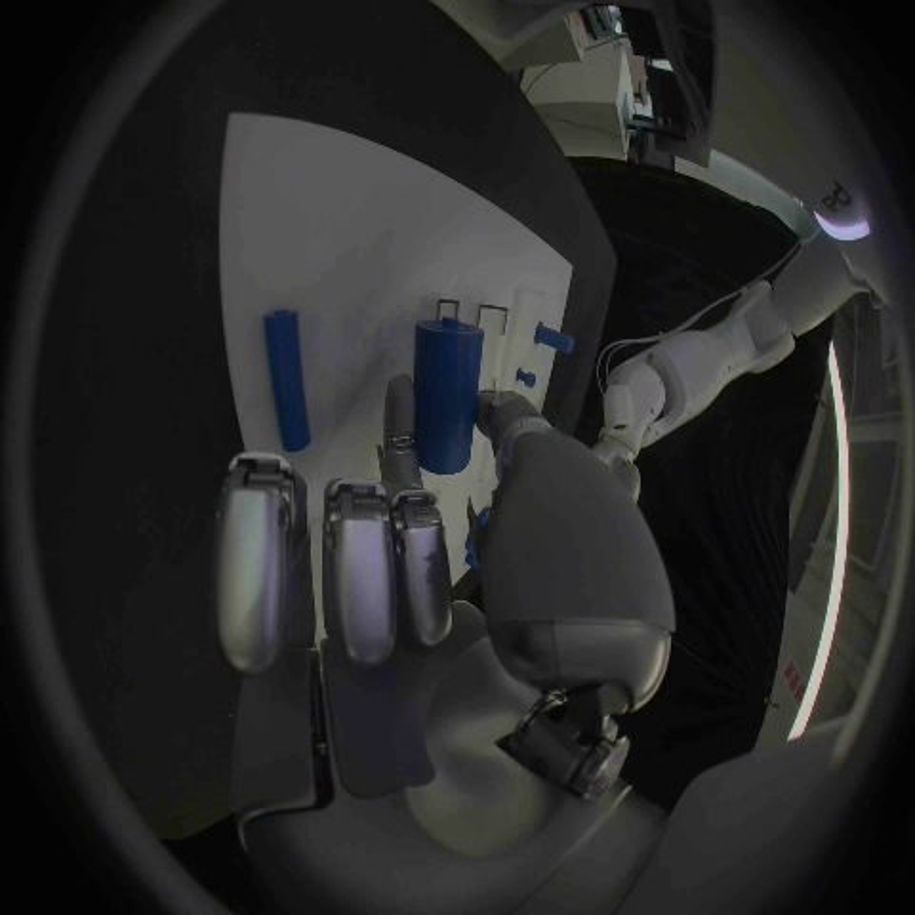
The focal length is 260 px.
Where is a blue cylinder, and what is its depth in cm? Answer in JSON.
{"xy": [281, 328], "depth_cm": 8.5}
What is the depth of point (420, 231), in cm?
12.9
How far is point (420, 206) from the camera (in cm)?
12.2
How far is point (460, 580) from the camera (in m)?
0.400
